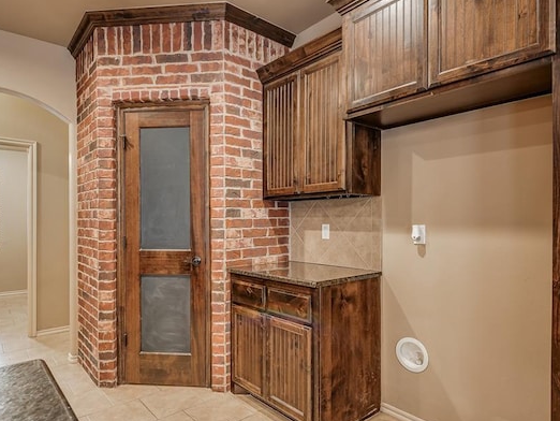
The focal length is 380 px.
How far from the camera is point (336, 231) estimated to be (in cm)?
283

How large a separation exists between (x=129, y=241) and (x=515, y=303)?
8.60 ft

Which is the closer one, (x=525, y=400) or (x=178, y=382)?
(x=525, y=400)

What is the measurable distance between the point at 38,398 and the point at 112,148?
2458mm

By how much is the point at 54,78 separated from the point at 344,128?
274 centimetres

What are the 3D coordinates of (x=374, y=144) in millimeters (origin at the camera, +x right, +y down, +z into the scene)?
(636, -440, 2539)

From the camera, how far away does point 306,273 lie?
2500 millimetres

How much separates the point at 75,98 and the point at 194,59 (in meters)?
1.39

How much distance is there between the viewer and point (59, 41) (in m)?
3.40

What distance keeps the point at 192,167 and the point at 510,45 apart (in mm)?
2146

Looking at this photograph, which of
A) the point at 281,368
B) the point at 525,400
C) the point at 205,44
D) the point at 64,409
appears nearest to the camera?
the point at 64,409

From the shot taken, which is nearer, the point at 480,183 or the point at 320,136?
the point at 480,183

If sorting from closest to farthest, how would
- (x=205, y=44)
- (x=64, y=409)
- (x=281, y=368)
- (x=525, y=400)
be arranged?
(x=64, y=409), (x=525, y=400), (x=281, y=368), (x=205, y=44)

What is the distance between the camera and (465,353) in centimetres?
212

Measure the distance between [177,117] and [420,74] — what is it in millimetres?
1827

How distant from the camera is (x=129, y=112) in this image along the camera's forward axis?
299 centimetres

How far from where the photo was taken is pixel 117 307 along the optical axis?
2977mm

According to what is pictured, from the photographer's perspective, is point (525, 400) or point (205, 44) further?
point (205, 44)

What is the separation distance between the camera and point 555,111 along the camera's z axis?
1334 millimetres

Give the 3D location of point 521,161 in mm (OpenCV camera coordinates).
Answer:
(1223, -246, 1902)

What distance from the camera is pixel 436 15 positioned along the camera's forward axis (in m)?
1.79

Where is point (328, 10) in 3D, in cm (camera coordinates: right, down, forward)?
(37, -150, 288)

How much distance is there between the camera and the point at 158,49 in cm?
294
